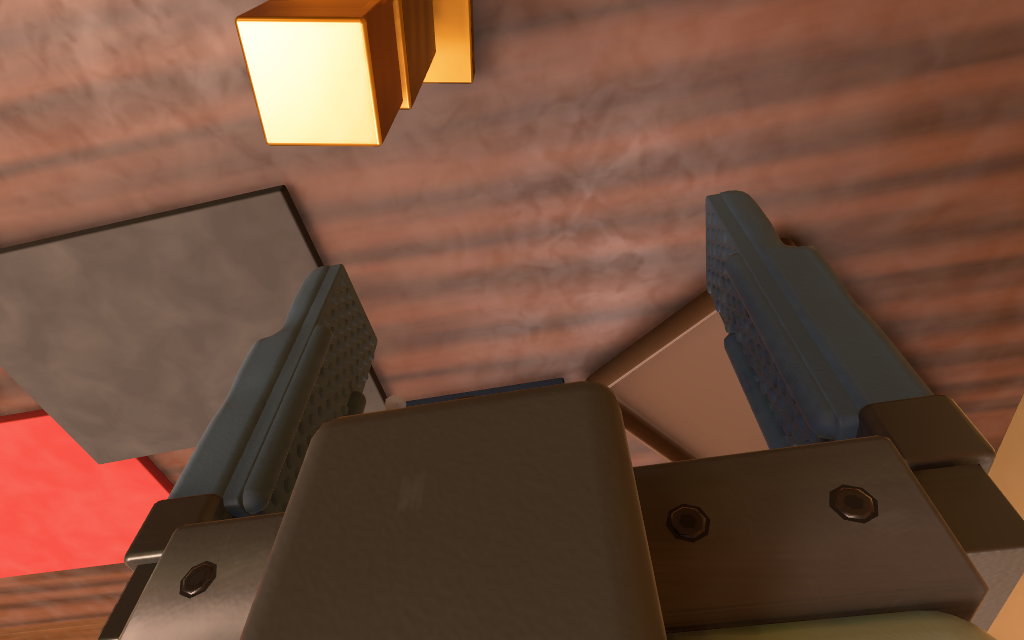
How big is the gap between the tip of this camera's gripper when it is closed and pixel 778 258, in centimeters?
6.5

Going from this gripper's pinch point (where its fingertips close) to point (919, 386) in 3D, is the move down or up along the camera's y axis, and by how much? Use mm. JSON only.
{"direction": "down", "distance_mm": 22}

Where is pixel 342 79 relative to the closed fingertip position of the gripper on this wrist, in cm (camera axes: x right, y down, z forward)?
(-6.5, -7.3, 4.9)

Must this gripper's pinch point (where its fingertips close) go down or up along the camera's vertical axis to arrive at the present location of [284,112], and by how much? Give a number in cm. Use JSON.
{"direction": "up", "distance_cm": 6.4}

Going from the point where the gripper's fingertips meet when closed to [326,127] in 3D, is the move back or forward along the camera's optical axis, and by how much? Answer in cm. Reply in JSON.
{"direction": "forward", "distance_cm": 6.0}

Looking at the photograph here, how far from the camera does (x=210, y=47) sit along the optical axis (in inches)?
16.29

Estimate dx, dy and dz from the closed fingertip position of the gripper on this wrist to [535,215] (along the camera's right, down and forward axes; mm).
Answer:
(16, -77, 336)

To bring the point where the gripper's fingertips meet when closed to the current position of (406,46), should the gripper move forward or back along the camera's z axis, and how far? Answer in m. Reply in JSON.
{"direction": "forward", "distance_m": 0.100}

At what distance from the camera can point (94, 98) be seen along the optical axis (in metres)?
0.43

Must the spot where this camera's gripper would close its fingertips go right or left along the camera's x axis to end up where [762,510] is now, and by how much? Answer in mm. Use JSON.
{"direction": "right", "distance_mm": 24}

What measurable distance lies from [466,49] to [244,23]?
0.22 meters

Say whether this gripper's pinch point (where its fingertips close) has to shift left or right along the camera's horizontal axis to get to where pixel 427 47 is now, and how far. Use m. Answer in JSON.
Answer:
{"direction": "left", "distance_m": 0.051}

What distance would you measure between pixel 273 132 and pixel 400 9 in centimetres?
8.0

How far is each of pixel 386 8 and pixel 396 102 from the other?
0.04 m

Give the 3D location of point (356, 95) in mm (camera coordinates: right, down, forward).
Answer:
(-56, -81, 210)

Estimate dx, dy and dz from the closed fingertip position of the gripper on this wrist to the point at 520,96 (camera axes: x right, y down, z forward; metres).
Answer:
(0.002, -0.155, 0.276)

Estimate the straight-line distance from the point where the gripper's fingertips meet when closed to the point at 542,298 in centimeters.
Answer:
39.0

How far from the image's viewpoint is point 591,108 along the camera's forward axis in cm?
43.9

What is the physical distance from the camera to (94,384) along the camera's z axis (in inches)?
22.80

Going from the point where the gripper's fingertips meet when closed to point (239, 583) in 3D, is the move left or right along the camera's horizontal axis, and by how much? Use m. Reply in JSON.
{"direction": "left", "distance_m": 0.038}
